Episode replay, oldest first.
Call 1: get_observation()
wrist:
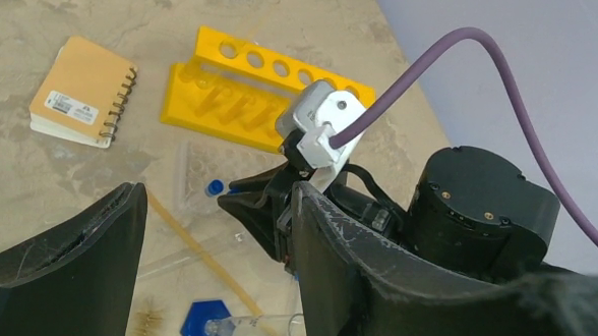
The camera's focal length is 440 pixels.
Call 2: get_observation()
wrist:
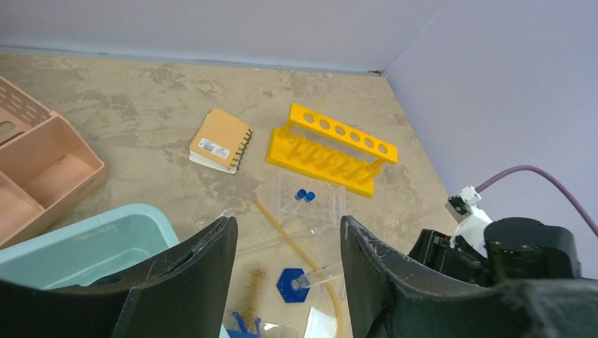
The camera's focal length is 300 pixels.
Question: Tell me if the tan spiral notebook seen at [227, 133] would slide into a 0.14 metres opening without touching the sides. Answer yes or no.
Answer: yes

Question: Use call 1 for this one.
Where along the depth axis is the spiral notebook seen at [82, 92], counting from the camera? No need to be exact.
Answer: The distance between the camera and the spiral notebook seen at [82, 92] comes out to 0.45 metres.

